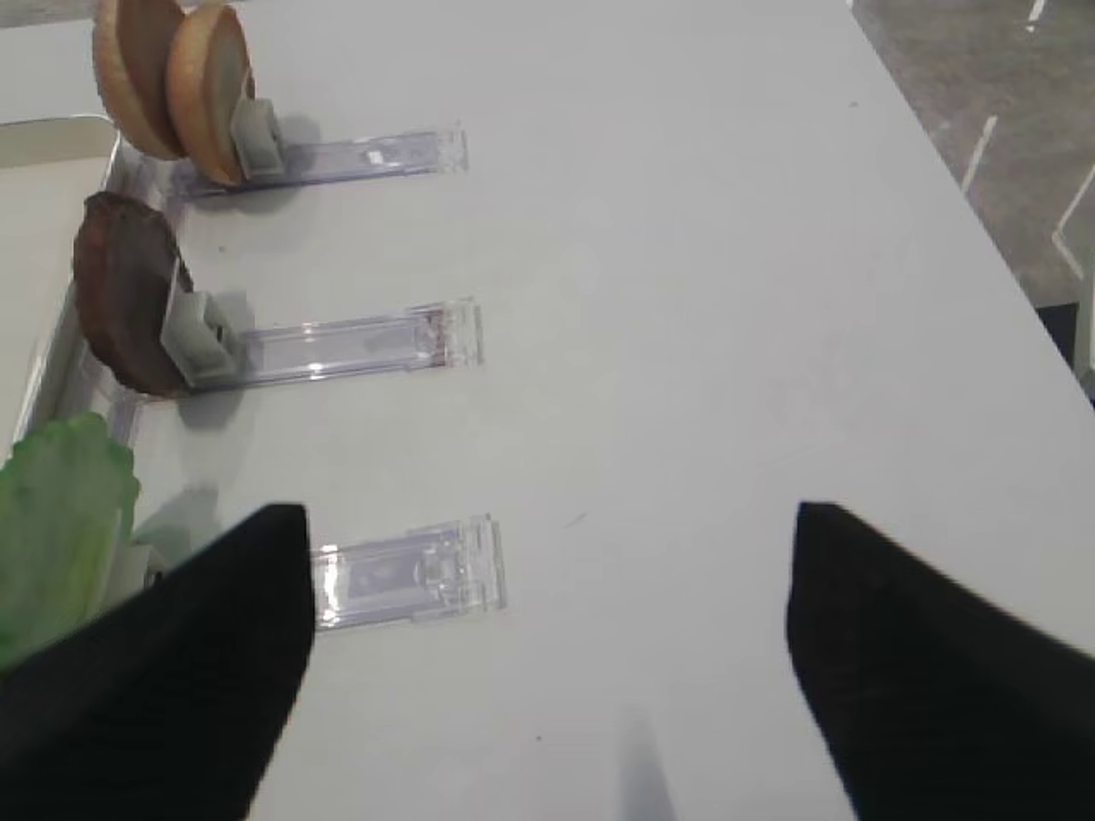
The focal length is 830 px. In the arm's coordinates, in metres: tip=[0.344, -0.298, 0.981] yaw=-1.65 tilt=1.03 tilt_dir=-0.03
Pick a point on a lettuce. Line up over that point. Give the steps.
Lettuce: at (59, 515)
Going straight down, the gripper lands at: (587, 811)
Offset right in the image: about -0.153 m
Offset up in the image: about 0.066 m
Image right, in the arm's axes = (cos(yaw), sin(yaw)) = (cos(-1.65), sin(-1.65)) = (-0.079, -0.997)
Image up, in the arm's axes = (-sin(yaw), cos(yaw)) = (0.997, -0.079)
Move = offset right * image right + offset up * image up = -0.153 * (-0.079, -0.997) + 0.066 * (0.997, -0.079) = (0.078, 0.147) m
Target = tip + move = (0.344, -0.298) + (0.078, 0.147) = (0.422, -0.151) m
Distance to move = sqrt(0.078^2 + 0.147^2) = 0.166 m
Lined up before moving (within 0.02 m)? 0.166 >= 0.02, so no
